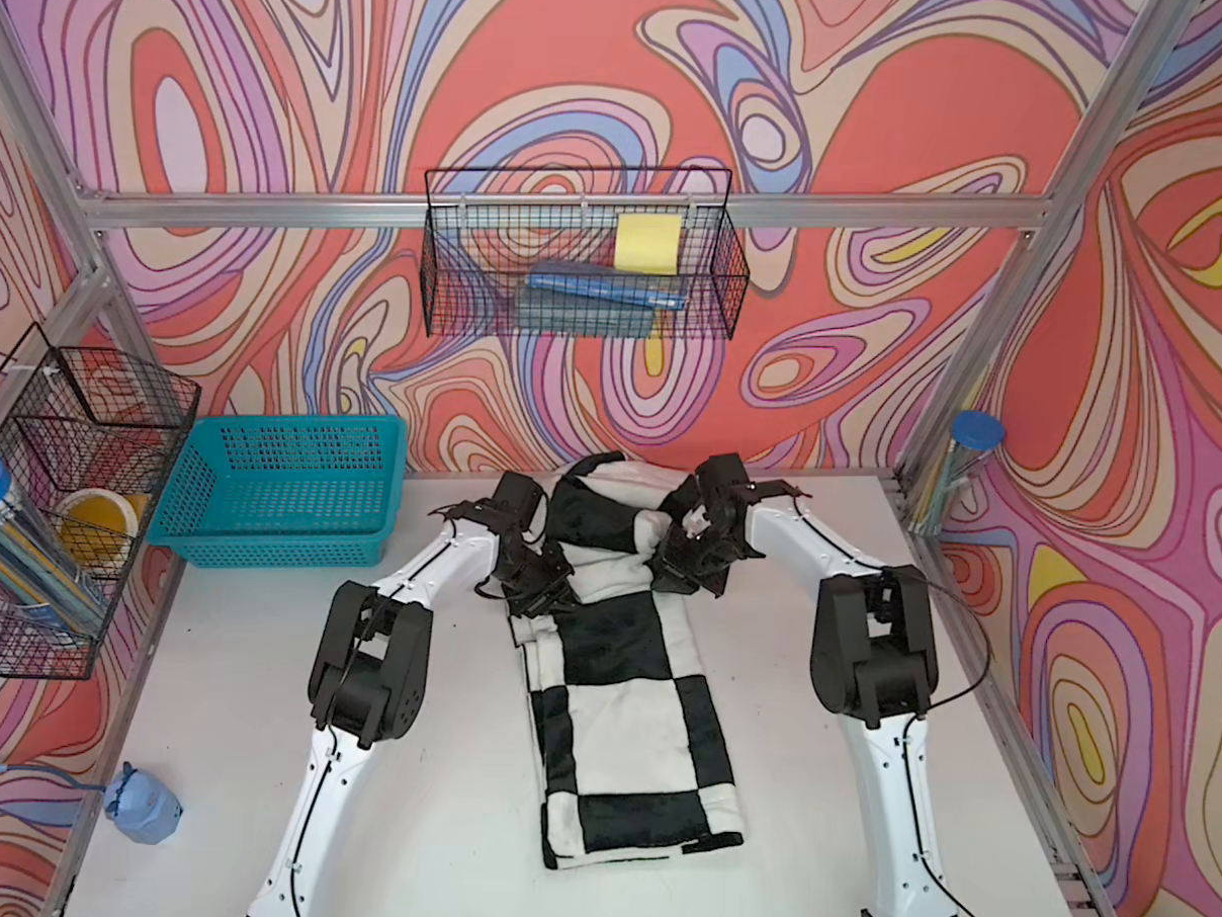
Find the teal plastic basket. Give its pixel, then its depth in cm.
(260, 492), 120.9 cm
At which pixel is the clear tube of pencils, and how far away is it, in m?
(974, 435), 1.054 m
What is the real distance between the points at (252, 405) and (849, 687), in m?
0.94
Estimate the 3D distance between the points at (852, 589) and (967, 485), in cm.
59.3
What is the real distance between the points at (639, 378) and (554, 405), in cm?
13.7
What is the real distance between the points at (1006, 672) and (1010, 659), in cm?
2.1
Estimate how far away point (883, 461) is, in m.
1.27
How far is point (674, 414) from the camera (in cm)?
118.5
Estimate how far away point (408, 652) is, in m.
0.65
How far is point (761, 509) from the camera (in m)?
0.81
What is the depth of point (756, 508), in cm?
81.3
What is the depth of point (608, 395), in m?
1.15
